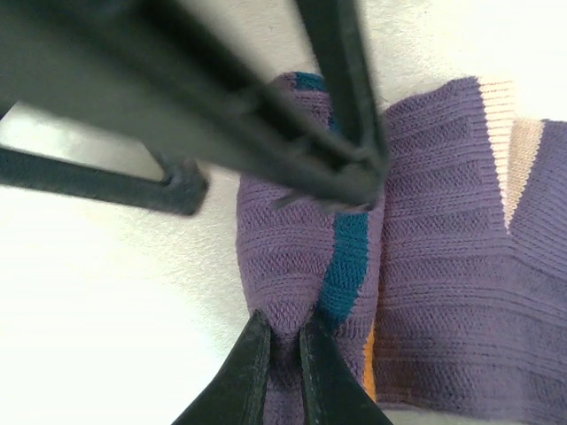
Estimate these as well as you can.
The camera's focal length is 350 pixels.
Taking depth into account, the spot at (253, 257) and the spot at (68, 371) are 3.2 inches apart.
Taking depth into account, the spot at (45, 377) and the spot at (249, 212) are 3.7 inches apart.
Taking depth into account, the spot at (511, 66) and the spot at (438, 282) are 3.5 inches apart.
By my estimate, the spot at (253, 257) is 3.7 inches from the camera.
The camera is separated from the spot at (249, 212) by 3.8 inches.
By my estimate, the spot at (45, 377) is 4.6 inches from the camera.
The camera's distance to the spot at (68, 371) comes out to 4.6 inches.
